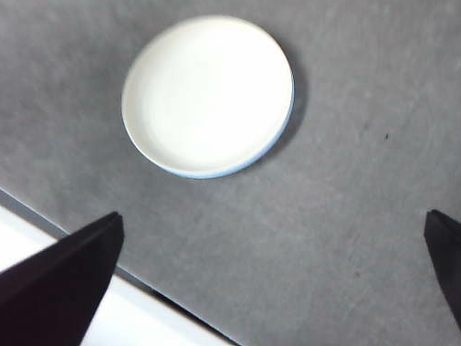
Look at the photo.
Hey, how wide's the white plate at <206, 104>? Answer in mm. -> about 204 millimetres
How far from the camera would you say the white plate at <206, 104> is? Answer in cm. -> about 49.7 centimetres
